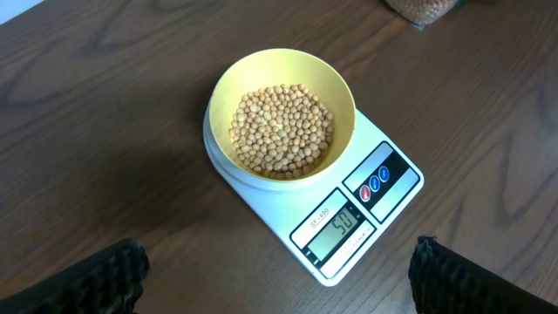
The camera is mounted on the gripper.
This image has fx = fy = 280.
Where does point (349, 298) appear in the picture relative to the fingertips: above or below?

Below

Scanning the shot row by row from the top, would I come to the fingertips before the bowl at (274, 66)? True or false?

False

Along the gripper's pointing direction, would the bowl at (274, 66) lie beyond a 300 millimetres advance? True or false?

False

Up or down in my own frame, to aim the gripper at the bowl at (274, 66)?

up

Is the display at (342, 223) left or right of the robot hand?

right

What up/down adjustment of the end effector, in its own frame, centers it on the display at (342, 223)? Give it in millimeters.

down 103

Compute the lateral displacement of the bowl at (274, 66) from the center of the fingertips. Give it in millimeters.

left 7

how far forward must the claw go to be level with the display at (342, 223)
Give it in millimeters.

145

